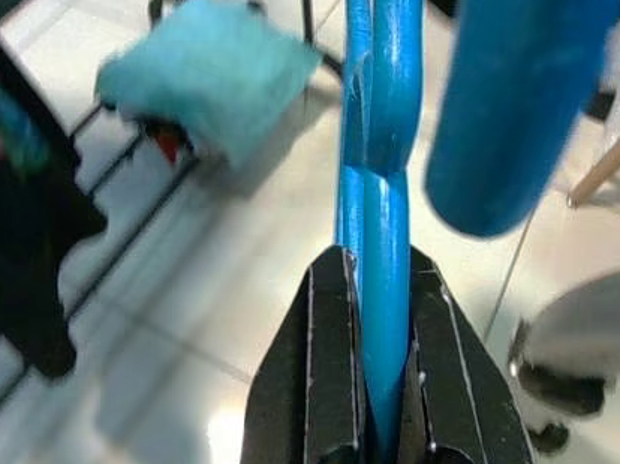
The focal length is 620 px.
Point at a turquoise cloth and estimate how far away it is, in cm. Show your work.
Location: (214, 71)
Edge pixels: (148, 36), (276, 121)
Size in the image = sqrt((276 - 148)^2 + (121 - 36)^2) = 154 px
Physical size: about 25.1 cm
Distance from the camera = focal length * physical size / size in the image = 620 * 25.1 / 154 = 101.1 cm
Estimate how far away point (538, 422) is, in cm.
74.7
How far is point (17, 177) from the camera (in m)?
0.576
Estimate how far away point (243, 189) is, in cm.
109.0
